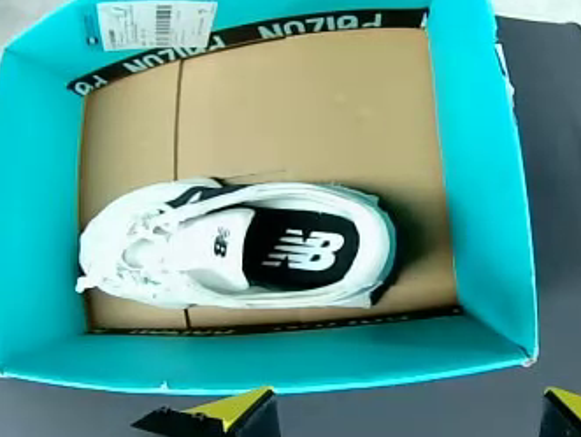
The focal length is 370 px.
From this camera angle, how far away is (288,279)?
0.896ft

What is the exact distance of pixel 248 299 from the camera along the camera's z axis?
9.47 inches

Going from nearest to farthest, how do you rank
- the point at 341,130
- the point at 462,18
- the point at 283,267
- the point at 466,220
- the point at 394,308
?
the point at 462,18, the point at 466,220, the point at 283,267, the point at 394,308, the point at 341,130

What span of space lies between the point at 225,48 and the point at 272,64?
2.28 inches

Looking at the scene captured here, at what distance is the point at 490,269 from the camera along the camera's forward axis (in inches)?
7.90

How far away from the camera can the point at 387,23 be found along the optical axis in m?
0.32

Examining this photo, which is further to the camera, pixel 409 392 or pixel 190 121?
pixel 190 121

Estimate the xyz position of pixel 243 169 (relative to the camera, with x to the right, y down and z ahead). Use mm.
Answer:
(-46, -45, 342)

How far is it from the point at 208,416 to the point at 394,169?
0.879ft

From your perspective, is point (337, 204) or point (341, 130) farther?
point (341, 130)

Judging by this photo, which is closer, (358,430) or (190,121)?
(358,430)

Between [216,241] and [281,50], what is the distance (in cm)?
21.0

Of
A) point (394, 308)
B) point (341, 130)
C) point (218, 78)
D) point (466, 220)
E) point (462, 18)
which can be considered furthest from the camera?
point (218, 78)

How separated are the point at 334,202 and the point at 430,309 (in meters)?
0.14

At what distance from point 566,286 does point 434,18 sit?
11.09 inches

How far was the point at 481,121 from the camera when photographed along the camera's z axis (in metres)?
0.20

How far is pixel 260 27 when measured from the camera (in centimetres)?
32.2

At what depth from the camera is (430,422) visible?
0.29 metres

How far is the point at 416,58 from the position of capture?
31.5 cm

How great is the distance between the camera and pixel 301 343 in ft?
0.82

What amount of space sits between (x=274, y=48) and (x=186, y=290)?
24.3 cm

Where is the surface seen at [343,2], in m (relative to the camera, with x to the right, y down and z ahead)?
(0.031, -0.190, 0.284)

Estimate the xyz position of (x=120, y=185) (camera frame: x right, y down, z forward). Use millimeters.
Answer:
(-188, -39, 370)
